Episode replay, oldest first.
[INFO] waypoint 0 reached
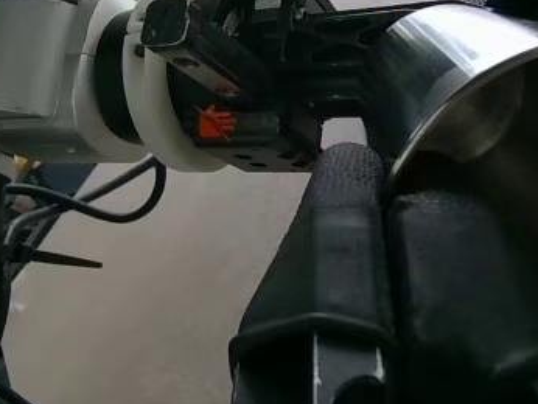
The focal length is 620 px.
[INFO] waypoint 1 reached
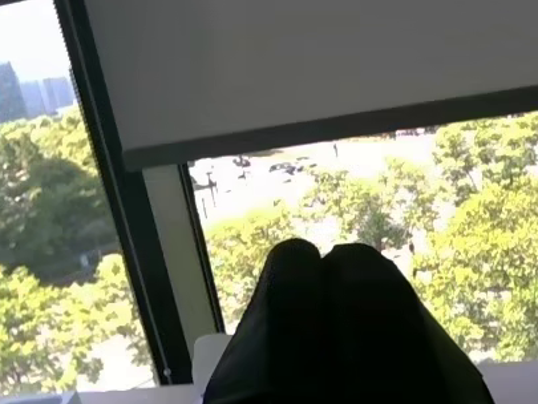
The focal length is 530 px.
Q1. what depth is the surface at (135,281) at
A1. 73.5cm

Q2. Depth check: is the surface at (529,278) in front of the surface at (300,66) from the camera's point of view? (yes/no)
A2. No

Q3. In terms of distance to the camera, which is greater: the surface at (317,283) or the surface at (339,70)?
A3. The surface at (339,70)

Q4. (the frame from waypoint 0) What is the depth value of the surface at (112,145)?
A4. 21.3cm

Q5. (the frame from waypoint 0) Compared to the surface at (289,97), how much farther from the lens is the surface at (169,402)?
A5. 12.0cm

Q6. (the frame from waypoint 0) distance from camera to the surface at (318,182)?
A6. 8.2cm

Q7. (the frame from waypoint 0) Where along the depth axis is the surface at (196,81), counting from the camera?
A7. 17.8cm

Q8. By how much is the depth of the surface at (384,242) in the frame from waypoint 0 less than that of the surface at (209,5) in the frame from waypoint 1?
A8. 56.7cm

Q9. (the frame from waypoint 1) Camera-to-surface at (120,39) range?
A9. 66.4cm

